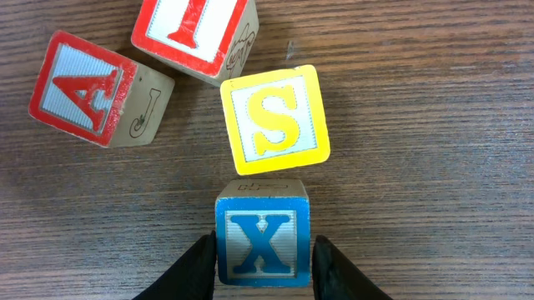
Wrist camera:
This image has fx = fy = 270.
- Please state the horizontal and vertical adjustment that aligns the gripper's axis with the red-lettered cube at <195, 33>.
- To line the gripper up with the red-lettered cube at <195, 33> in its own frame, it should move 0.8 inches to the left and 2.7 inches up.
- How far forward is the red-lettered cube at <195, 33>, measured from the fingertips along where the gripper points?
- Along the tool axis, the red-lettered cube at <195, 33> sits beyond the tool tip by 0.6 inches.
